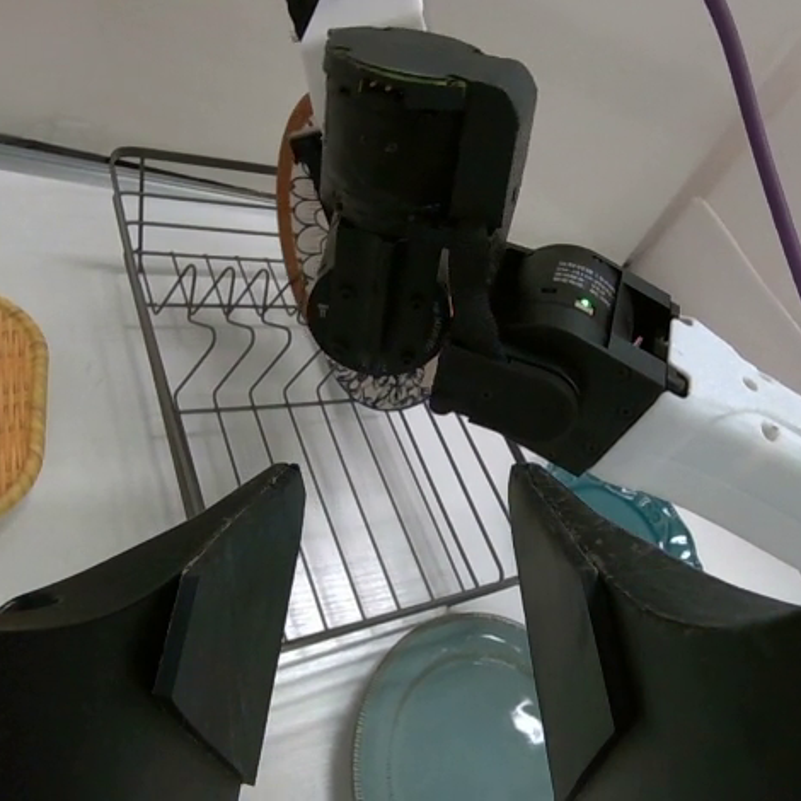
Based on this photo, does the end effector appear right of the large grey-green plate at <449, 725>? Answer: No
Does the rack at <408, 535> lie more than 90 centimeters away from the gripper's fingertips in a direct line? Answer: No
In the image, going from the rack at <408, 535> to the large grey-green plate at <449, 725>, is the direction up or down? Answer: Down
